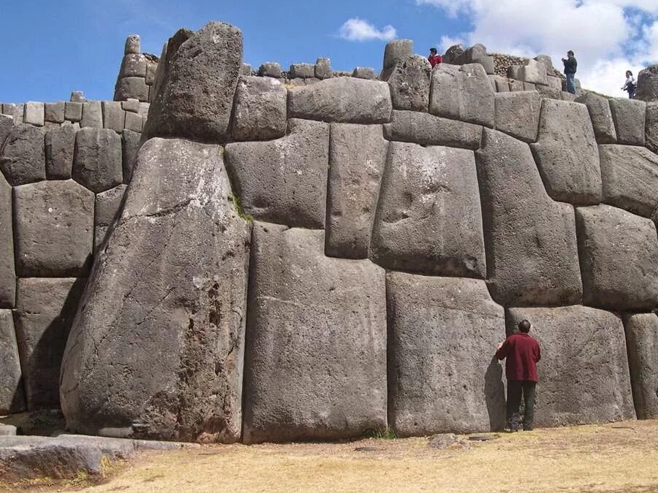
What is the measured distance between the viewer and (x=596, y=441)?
22.5ft

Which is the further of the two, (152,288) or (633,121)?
(633,121)

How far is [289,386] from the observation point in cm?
708

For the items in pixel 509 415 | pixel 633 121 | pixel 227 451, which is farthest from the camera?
pixel 633 121

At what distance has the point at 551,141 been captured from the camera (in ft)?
28.5

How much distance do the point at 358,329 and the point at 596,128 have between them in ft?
12.2

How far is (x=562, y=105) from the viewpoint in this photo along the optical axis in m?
8.93

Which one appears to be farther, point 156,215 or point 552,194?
point 552,194

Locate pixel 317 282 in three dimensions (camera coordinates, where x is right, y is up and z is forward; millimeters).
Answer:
(-98, -311, 7368)

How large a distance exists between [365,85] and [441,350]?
8.69ft

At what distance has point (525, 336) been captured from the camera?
7.75 meters

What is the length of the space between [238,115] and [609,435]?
4289mm

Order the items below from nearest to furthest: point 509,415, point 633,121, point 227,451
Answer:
1. point 227,451
2. point 509,415
3. point 633,121

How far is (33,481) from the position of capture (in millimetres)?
5309

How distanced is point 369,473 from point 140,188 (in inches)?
125

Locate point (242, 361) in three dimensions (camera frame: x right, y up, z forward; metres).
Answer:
(-0.72, -0.97, 7.13)

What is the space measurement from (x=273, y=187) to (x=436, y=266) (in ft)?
5.57

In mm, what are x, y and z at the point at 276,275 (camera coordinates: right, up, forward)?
(-447, -250, 7273)

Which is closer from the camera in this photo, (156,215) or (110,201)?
(156,215)

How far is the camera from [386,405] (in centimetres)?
740

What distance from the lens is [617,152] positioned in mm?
9023

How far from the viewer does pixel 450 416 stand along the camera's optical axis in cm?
752

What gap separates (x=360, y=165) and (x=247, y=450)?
2.81 metres
